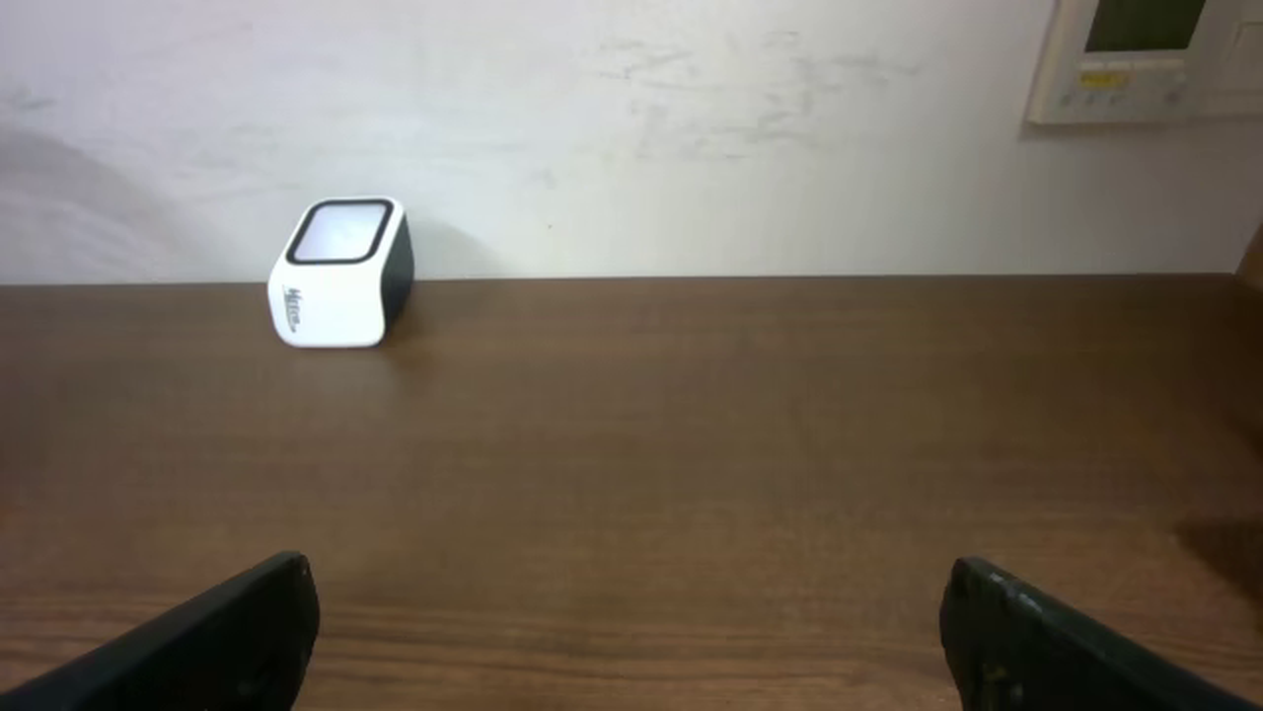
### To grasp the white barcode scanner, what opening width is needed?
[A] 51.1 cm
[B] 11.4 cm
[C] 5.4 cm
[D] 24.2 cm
[B] 11.4 cm

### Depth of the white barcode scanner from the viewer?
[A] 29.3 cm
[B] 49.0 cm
[B] 49.0 cm

